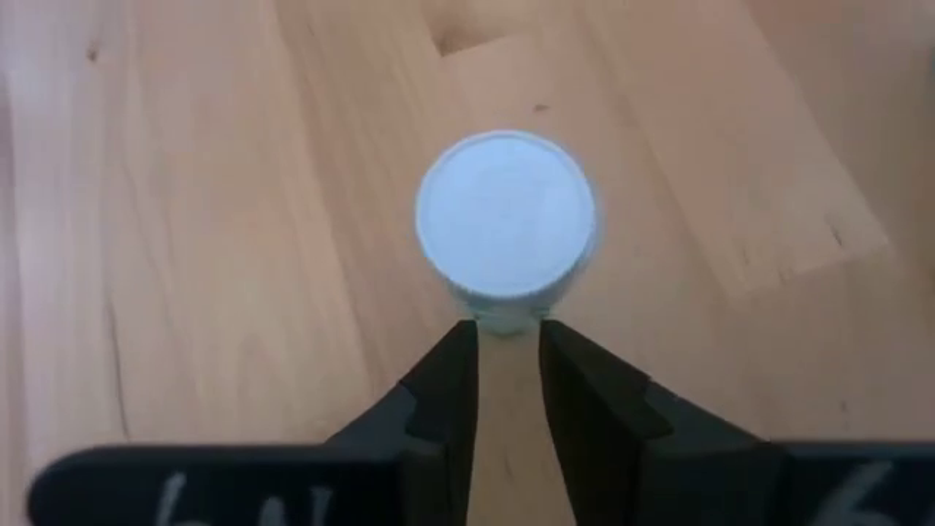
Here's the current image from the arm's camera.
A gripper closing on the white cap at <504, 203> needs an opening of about 1 inch.
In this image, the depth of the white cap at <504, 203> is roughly 3 inches.
